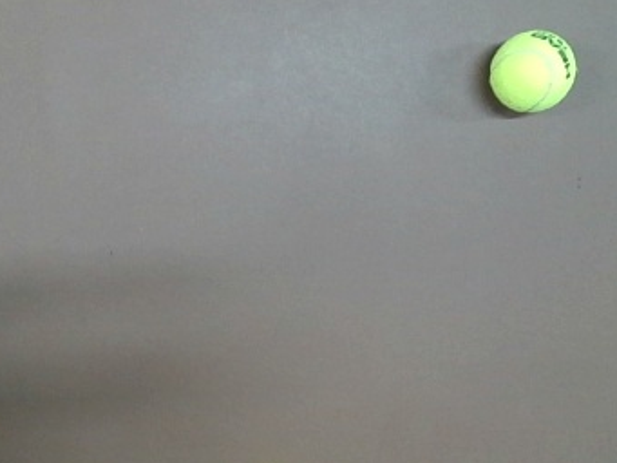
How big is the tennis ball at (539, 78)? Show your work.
Physical size ≈ 6.3 cm
Opposite edges: (504, 43), (559, 98)
Size in pixels = √((559 − 504)² + (98 − 43)²) = 78 px
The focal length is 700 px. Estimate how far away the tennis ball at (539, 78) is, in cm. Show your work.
Distance from the camera = focal length × physical size ÷ size in pixels = 700 × 6.3 ÷ 78 = 56.5 cm
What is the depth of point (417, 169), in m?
0.631
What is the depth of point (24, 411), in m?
0.668
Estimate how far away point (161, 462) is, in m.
0.675
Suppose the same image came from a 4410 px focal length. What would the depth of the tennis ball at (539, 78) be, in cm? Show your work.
Distance from the camera = focal length × physical size ÷ size in pixels = 4410 × 6.3 ÷ 78 = 356.2 cm
